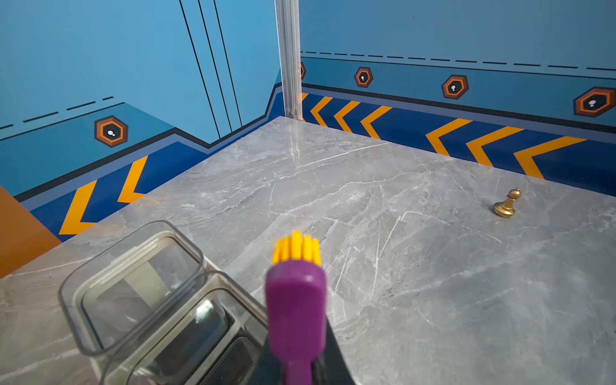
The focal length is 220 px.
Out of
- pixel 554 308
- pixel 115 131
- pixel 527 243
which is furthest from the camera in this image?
pixel 115 131

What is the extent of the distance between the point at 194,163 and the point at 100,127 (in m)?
0.172

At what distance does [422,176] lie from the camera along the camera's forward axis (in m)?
0.403

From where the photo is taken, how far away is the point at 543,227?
304 mm

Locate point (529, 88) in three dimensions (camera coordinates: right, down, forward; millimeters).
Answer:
(408, -167, 385)

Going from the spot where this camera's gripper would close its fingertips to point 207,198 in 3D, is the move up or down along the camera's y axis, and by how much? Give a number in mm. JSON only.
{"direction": "up", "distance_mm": 34}

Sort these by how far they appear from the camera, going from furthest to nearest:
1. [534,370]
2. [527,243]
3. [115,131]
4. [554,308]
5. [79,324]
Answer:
[115,131], [527,243], [554,308], [534,370], [79,324]

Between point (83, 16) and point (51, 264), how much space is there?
0.319 meters

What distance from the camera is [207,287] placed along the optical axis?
158 mm

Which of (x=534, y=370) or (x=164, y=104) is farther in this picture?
(x=164, y=104)

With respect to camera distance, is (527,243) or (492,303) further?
(527,243)

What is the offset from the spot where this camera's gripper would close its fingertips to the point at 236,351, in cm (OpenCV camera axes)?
(-5.9, 8.7, 9.9)

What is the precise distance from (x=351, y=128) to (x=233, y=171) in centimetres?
36.7

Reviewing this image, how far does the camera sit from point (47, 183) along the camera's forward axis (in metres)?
0.307

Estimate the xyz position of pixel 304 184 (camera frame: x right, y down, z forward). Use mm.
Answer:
(6, -7, 402)

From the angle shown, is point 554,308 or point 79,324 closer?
point 79,324

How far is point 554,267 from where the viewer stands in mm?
259

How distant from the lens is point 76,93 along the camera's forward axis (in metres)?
0.304

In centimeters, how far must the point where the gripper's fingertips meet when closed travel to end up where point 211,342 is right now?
15.5

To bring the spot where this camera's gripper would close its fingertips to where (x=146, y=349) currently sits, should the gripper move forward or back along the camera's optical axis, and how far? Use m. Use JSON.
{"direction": "forward", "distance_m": 0.035}

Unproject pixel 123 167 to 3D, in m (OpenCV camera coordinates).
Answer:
(-0.312, -0.034, 0.377)

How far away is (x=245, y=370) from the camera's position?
0.185m

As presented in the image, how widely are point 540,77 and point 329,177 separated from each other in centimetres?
39.5

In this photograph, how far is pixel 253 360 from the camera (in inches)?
7.48

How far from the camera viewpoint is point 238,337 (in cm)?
20.4

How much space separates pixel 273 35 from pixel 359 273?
0.582 metres

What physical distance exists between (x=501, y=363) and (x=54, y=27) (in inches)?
23.71
